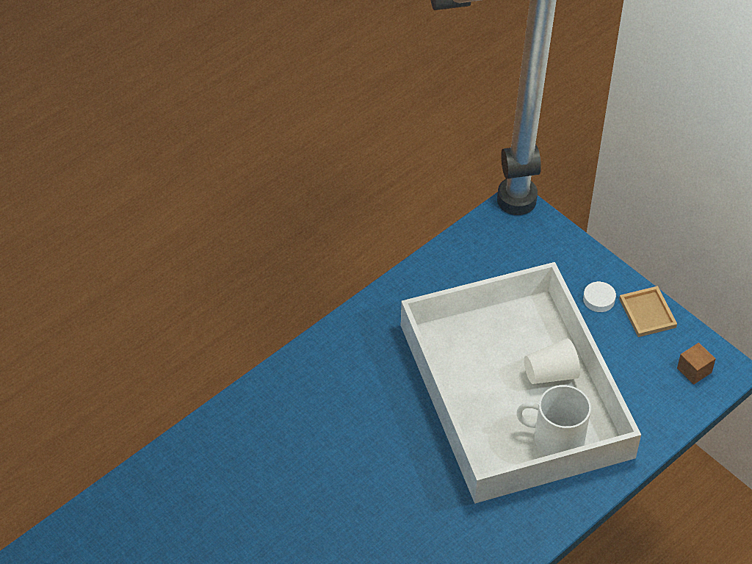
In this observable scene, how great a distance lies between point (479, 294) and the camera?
3.162m

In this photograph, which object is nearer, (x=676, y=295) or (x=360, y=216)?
(x=676, y=295)

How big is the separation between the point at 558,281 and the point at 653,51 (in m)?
0.513

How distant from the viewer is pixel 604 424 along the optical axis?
3.039 meters

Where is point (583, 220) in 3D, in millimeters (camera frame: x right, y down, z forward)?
(533, -157, 4401)

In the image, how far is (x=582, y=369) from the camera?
10.215 feet

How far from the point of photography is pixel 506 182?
3.350m

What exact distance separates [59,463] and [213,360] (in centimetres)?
44.4

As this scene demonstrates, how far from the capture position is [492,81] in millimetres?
4711

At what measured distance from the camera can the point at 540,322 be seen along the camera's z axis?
317.9cm

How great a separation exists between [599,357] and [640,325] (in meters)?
0.171

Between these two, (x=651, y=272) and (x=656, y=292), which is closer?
(x=656, y=292)

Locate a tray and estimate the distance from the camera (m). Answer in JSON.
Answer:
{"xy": [648, 311], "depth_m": 3.196}

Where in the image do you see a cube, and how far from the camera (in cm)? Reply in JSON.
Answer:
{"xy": [696, 363], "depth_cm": 307.2}

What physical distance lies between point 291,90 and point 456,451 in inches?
75.81

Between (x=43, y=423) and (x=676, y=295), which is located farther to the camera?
(x=43, y=423)

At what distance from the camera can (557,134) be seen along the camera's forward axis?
15.056 feet

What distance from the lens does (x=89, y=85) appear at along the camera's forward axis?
4.690 metres

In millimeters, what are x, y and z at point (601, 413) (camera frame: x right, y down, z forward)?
(401, 234, 3054)
